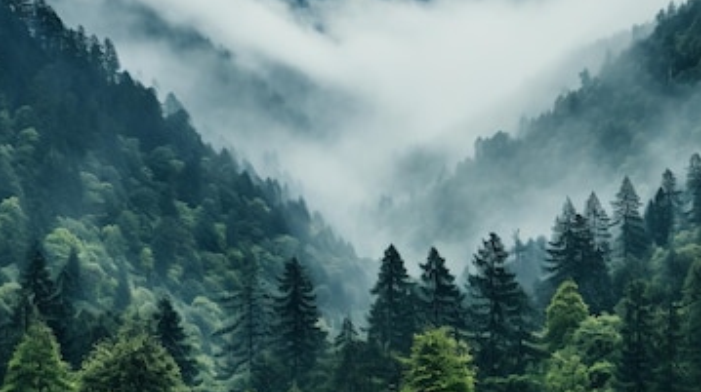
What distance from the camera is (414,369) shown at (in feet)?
191

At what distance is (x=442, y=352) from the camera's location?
5826cm

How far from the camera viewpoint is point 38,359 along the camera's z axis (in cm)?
7757

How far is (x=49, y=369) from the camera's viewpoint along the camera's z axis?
77.4 m

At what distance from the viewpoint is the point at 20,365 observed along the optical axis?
252 feet

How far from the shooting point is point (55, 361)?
78072 mm

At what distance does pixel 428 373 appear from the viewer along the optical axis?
189 feet
